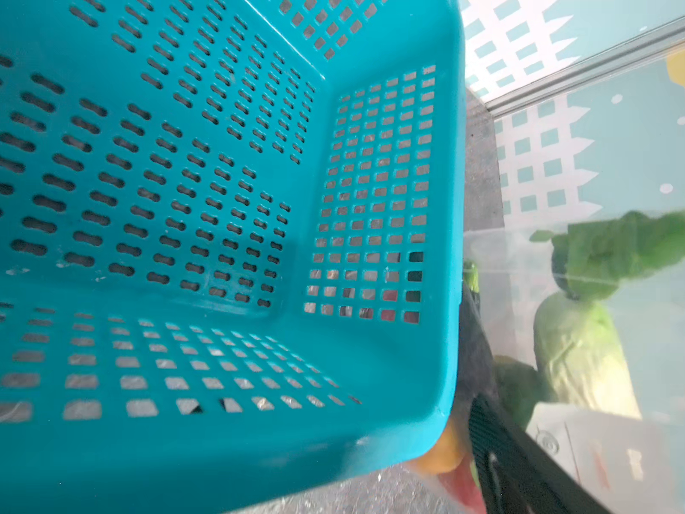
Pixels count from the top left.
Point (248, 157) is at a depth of 19 centimetres.
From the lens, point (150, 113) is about 15 centimetres away.
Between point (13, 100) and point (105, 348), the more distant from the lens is point (13, 100).
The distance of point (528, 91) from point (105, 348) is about 77 centimetres.
